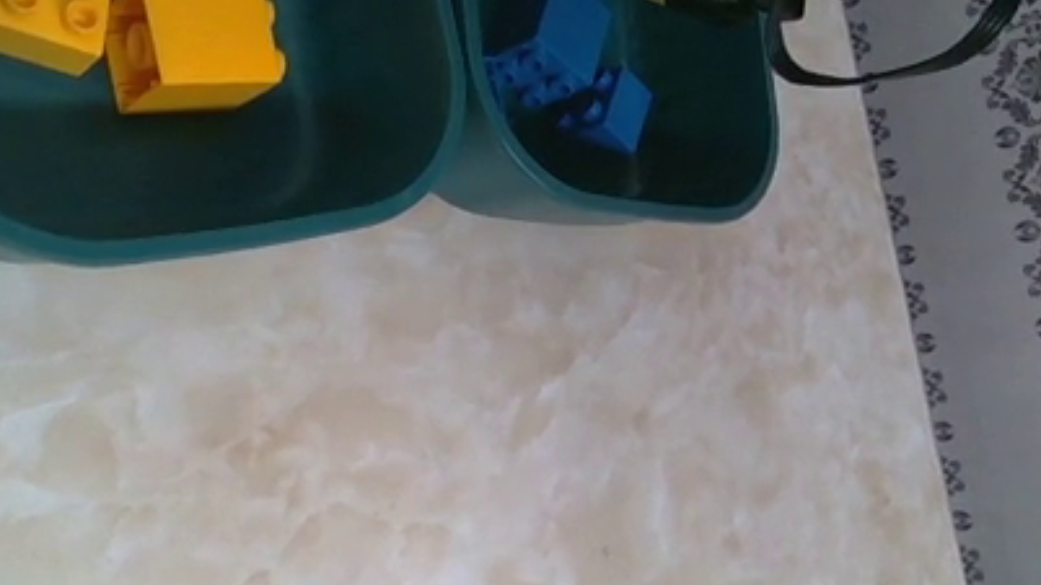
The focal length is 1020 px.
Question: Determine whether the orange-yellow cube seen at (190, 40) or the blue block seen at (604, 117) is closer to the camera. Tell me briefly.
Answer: Going with the orange-yellow cube.

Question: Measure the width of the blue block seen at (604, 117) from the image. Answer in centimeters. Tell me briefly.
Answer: Best guess: 3.0 cm.

